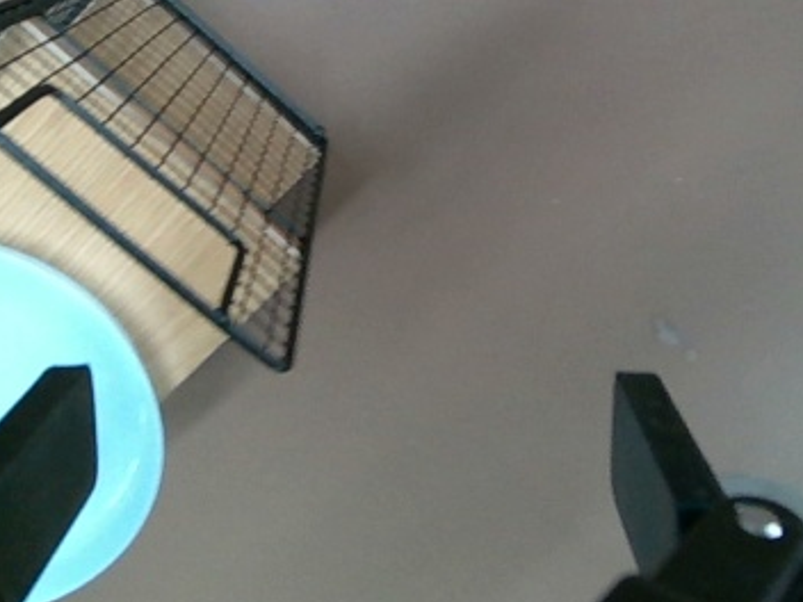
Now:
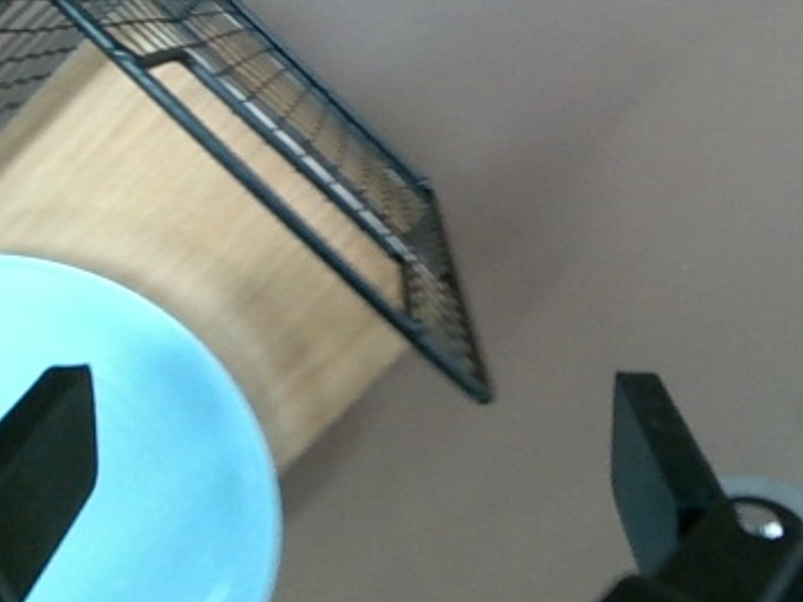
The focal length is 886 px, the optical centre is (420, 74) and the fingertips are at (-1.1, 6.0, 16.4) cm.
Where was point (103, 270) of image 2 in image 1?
[11, 242]
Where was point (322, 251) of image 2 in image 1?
[151, 267]
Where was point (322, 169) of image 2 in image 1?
[184, 165]
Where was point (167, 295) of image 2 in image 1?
[67, 261]
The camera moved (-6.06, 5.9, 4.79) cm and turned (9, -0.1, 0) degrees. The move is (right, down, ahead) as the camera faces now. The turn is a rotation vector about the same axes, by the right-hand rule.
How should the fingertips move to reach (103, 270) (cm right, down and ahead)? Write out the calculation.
In image 1: (11, 242)
Lens distortion: small
Corrected for the turn = (11, 242) rotated by (-9, 0.1, 0) degrees = (-5, 392)
Shift in y = 392 - 270 = 122 px
Pixels from centre = 392 - 74 = 318 px
Depth = (focal length * move down - pixels from centre * move ahead) / shift = (886 * 5.9 - 318 * 4.79) / 122 = (5227.4 - 1523.22) / 122 = 3704.18 / 122 = 30.4 cm
Right of the camera = (x - centre x) * depth / focal length = (103 - 420) * 30.4 / 886 = -10.9 cm
Down from the camera = (y - centre y) * depth / focal length = (270 - 74) * 30.4 / 886 = 6.7 cm
Offset = (right, down, depth) - fingertips = (-10.9, 6.7, 30.4) - (-1.1, 6.0, 16.4) = (-9.8, 0.7, 14.0) cm
Would closing now pinch that exact spot? no
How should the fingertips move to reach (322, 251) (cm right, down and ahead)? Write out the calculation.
In image 1: (151, 267)
Lens distortion: small
Corrected for the turn = (151, 267) rotated by (-9, 0.1, 0) degrees = (140, 419)
Shift in x = 140 - 322 = -182 px
Pixels from centre = 140 - 420 = -280 px
Depth = (focal length * move right - pixels from centre * move ahead) / shift = (886 * (-6.06) - (-280) * 4.79) / (-182) = (-5369.16 - (-1341.2)) / (-182) = -4027.96 / (-182) = 22.1 cm
Right of the camera = (x - centre x) * depth / focal length = (322 - 420) * 22.1 / 886 = -2.4 cm
Down from the camera = (y - centre y) * depth / focal length = (251 - 74) * 22.1 / 886 = 4.4 cm
Offset = (right, down, depth) - fingertips = (-2.4, 4.4, 22.1) - (-1.1, 6.0, 16.4) = (-1.3, -1.6, 5.7) cm
Would closing now pinch that exact spot? no
